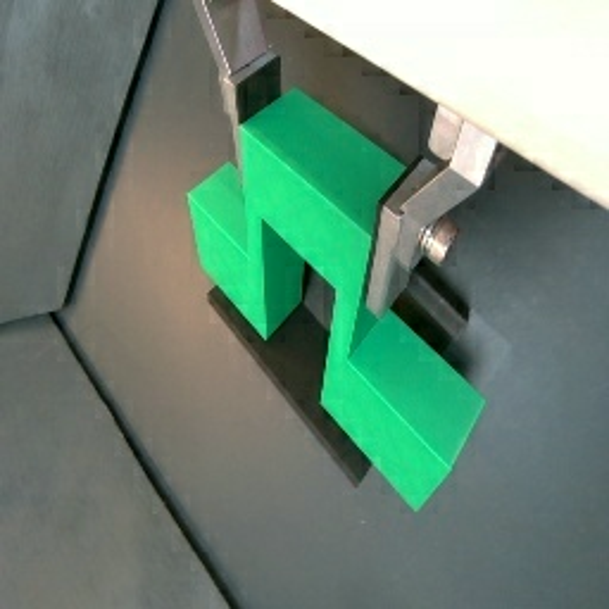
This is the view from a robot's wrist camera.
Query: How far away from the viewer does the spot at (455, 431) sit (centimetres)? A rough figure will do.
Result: 15 centimetres
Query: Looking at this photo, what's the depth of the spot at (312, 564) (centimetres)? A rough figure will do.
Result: 25 centimetres
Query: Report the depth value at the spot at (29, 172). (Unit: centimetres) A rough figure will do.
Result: 29 centimetres
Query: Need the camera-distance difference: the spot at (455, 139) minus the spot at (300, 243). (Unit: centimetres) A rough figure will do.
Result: -5 centimetres
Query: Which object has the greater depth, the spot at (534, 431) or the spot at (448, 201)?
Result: the spot at (534, 431)
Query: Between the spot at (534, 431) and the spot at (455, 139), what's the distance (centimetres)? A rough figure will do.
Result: 14 centimetres
